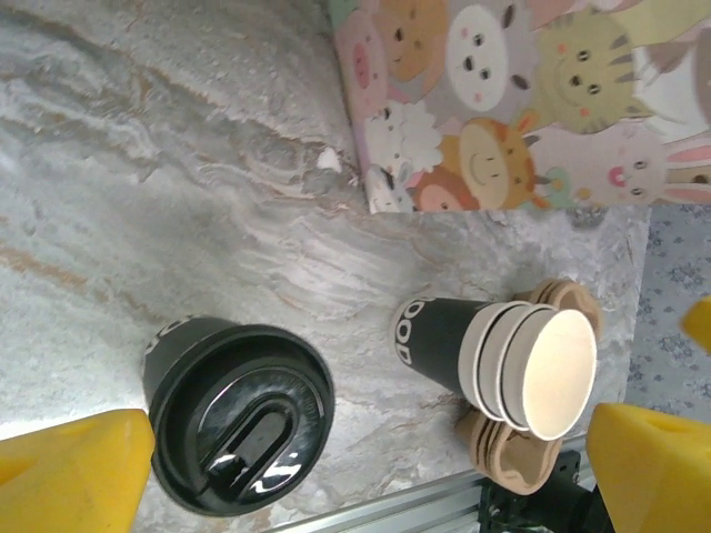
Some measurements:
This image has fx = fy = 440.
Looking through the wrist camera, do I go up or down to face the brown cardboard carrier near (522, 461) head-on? down
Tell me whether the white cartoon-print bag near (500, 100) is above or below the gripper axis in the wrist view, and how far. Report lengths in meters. up by 0.053
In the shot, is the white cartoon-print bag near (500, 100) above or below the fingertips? above
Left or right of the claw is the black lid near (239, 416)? left
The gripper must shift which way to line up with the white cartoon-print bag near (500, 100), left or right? right
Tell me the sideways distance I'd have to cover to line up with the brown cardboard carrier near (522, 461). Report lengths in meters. right by 0.159
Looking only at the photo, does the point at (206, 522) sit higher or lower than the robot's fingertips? lower
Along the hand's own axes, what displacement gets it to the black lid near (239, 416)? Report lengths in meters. left by 0.054, down by 0.065, forward by 0.069
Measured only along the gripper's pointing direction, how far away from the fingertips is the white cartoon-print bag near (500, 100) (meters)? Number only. 0.170
